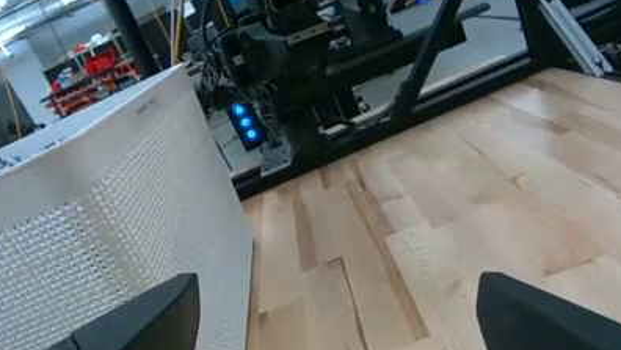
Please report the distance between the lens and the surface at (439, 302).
The camera's distance to the surface at (439, 302) comes out to 377 millimetres.
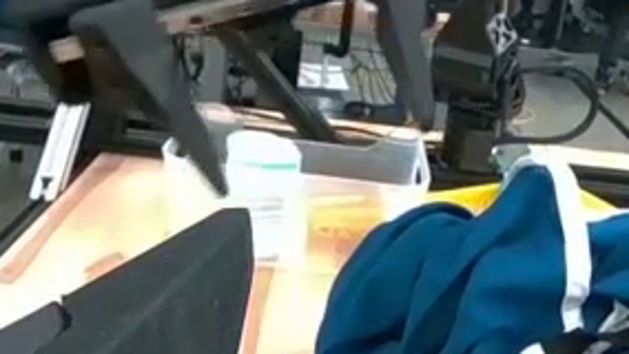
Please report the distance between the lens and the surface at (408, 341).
The camera's distance to the surface at (408, 341) comes out to 351 millimetres.
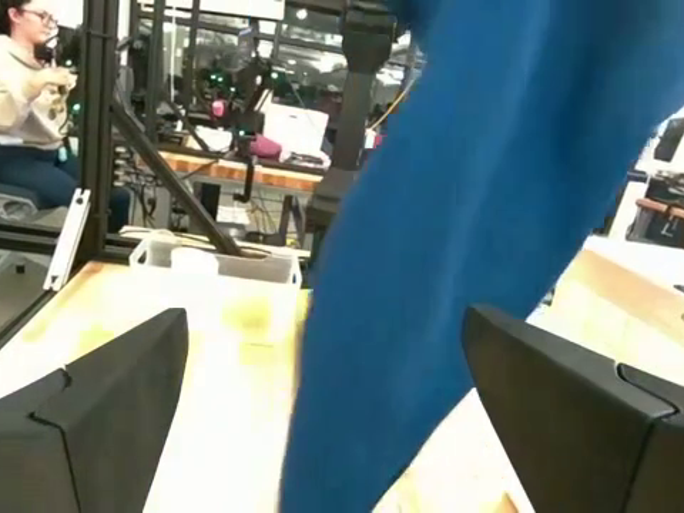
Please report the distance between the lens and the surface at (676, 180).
The camera's distance to the surface at (676, 180) comes out to 3442 millimetres.
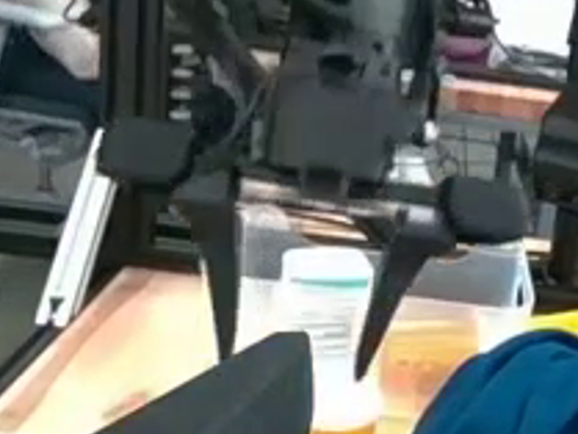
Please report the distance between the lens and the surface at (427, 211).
The camera's distance to the surface at (427, 211) comes out to 401 millimetres.
